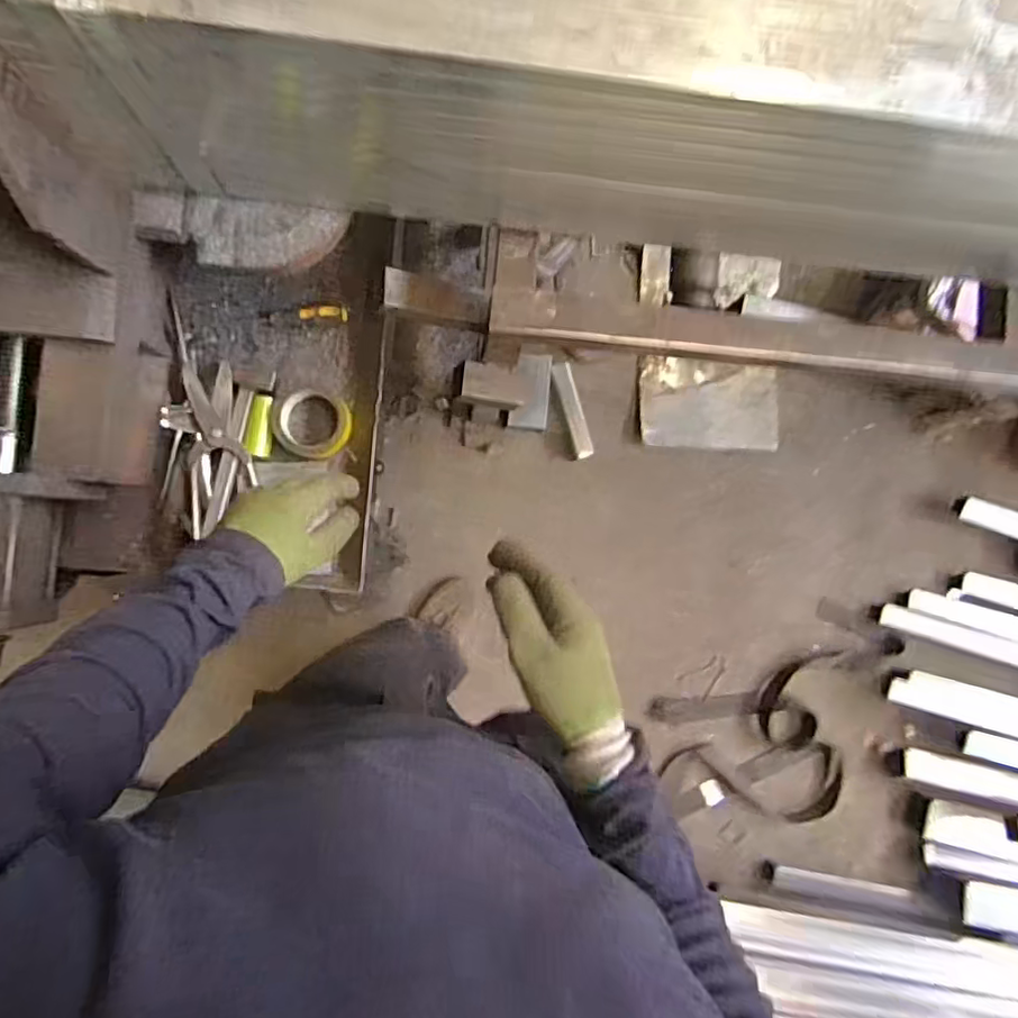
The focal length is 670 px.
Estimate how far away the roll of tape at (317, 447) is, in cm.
93.9
